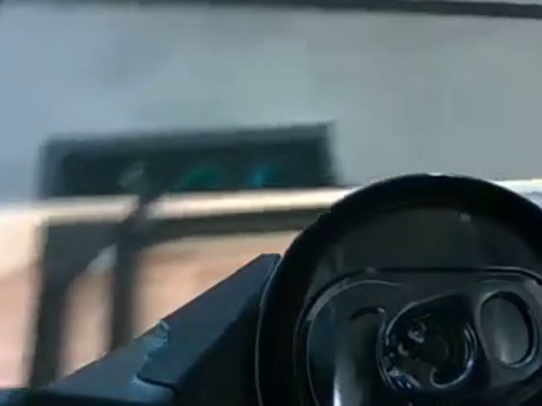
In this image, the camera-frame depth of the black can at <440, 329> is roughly 8.3 centimetres.
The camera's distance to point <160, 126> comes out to 147.4 centimetres.
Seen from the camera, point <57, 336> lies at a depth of 48.2 centimetres.
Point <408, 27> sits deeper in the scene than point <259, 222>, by 104.9 centimetres.
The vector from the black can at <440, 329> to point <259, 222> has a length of 43.8 centimetres.
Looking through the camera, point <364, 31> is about 157.0 centimetres away.
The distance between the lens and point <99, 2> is 165.5 centimetres.
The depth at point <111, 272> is 49.8 centimetres.
